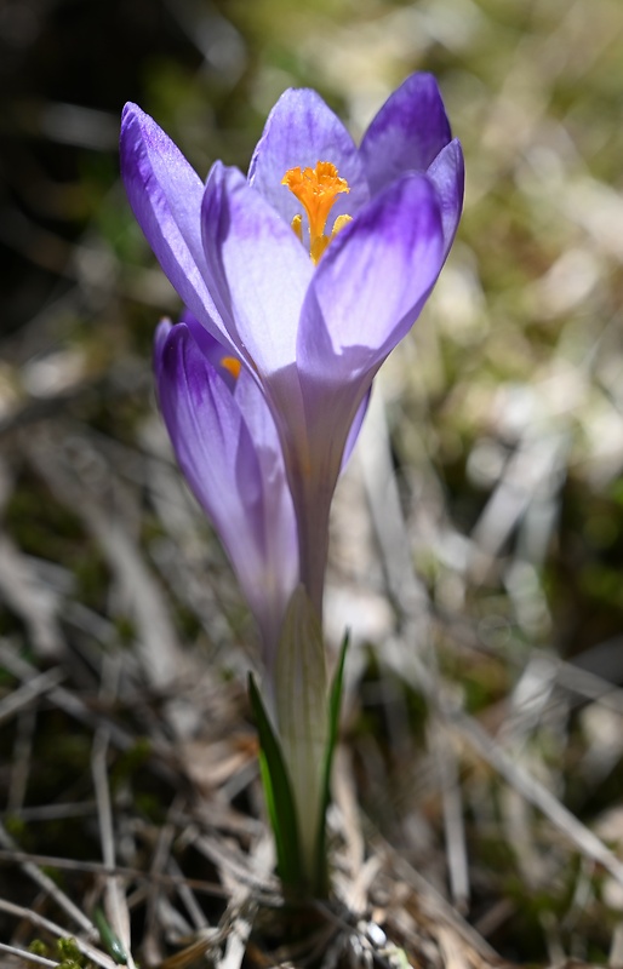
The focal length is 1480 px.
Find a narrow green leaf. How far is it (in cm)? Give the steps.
Location: (329, 761)
Edges: (319, 889), (346, 632)
Size in pixels = sqrt((346 - 319)**2 + (889 - 632)**2) = 258 px
Real size ~ 3.8 cm
Depth = focal length * real size / size in pixels = 1480 * 3.8 / 258 = 21.8 cm
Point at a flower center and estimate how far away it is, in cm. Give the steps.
Location: (316, 202)
Edges: (316, 164), (316, 263)
Size in pixels = 263 - 164 = 99 px
Real size ~ 1.4 cm
Depth = focal length * real size / size in pixels = 1480 * 1.4 / 99 = 20.9 cm
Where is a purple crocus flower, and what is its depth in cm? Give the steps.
Location: (307, 263)
Edges: (310, 92), (318, 608)
Size in pixels = sqrt((318 - 310)**2 + (608 - 92)**2) = 516 px
Real size ~ 6.6 cm
Depth = focal length * real size / size in pixels = 1480 * 6.6 / 516 = 18.9 cm
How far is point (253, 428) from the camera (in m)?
0.209
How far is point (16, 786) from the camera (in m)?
0.249
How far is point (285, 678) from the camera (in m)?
0.212
